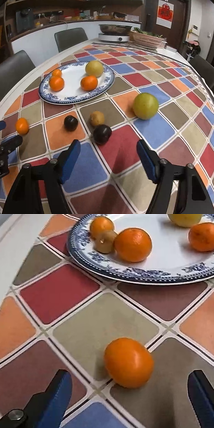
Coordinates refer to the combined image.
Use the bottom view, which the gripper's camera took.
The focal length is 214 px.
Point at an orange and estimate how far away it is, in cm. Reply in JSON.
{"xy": [129, 362], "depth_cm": 13.0}
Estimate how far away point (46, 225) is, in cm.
31.2
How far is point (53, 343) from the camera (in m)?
0.17
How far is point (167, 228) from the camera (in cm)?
27.7
